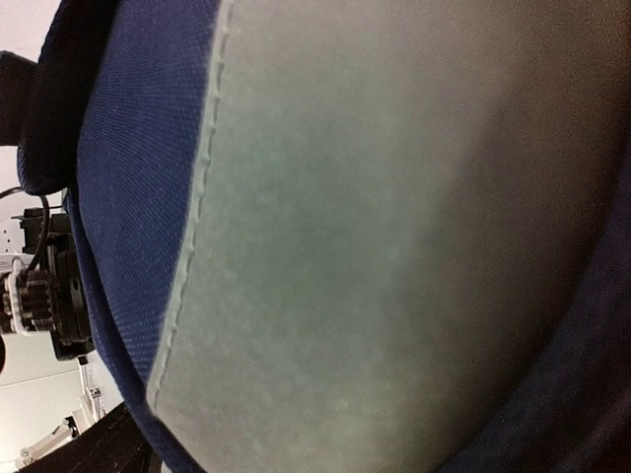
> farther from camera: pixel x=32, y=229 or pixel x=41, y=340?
Pixel x=41, y=340
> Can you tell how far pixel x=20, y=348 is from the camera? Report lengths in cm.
128.2 centimetres
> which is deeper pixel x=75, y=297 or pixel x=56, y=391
Pixel x=56, y=391
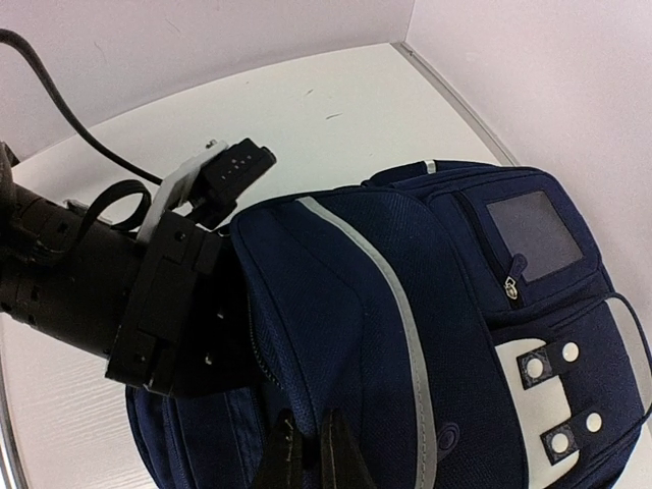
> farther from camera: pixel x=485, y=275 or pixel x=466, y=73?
Pixel x=466, y=73
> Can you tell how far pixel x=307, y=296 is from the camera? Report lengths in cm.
12.8 centimetres
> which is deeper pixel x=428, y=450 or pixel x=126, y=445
Pixel x=126, y=445
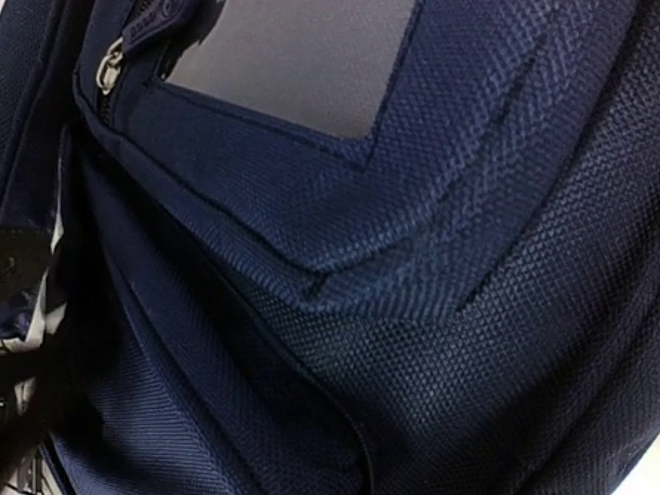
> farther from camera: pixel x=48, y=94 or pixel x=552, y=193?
Pixel x=48, y=94
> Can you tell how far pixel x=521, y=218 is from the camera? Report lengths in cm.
7.8 centimetres
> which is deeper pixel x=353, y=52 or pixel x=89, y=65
Pixel x=89, y=65
